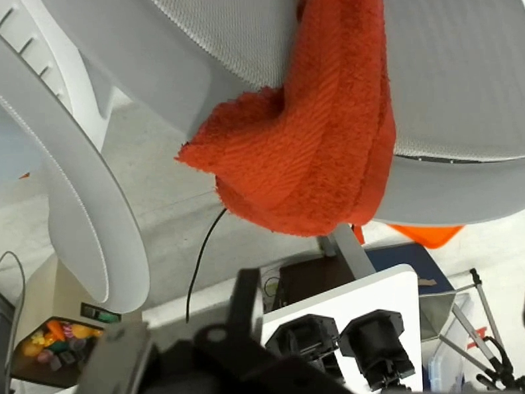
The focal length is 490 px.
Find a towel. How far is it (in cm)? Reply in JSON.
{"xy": [317, 142], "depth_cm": 27.5}
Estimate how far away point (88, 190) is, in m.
0.369
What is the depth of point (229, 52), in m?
0.271
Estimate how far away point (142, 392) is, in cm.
9.6
